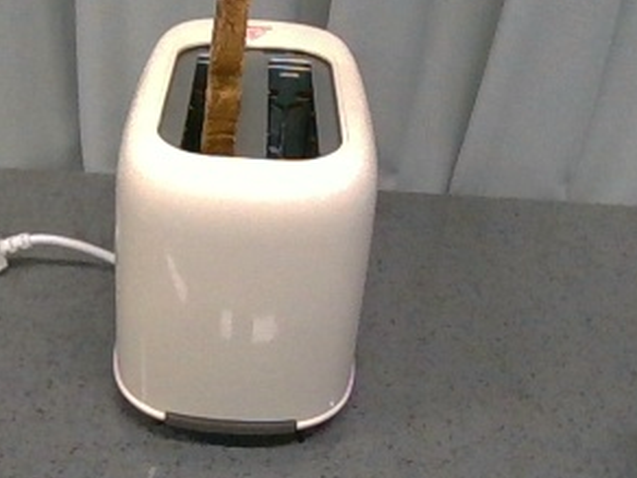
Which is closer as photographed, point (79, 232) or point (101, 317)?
point (101, 317)

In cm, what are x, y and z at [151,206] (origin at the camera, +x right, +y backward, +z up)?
(-7.7, -39.7, 1.5)

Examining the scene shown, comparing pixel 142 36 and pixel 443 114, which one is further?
pixel 443 114

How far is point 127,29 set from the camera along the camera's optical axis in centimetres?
65.7

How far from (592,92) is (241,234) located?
392 millimetres

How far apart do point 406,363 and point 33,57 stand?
1.228 ft

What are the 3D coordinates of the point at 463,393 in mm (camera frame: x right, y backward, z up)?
(86, -528, -93)

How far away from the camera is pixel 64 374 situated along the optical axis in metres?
0.50

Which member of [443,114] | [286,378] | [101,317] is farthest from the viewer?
[443,114]

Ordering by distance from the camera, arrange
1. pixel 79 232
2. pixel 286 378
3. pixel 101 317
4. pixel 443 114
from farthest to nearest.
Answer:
pixel 443 114, pixel 79 232, pixel 101 317, pixel 286 378

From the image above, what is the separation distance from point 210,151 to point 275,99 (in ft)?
0.37

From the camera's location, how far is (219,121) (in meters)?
0.40

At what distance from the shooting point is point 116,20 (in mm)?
654

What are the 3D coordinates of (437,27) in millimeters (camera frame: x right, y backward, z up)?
(88, -674, 160)

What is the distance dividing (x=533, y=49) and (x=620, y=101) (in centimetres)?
9.4

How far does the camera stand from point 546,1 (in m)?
0.64

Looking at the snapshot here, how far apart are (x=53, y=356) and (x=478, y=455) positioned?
0.25 meters

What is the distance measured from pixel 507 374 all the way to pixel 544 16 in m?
0.27

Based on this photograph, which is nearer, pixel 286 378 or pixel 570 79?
pixel 286 378

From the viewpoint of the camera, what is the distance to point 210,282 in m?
0.41

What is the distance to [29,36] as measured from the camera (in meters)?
0.66

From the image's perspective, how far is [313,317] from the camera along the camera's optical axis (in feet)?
1.41

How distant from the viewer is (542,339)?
22.92 inches
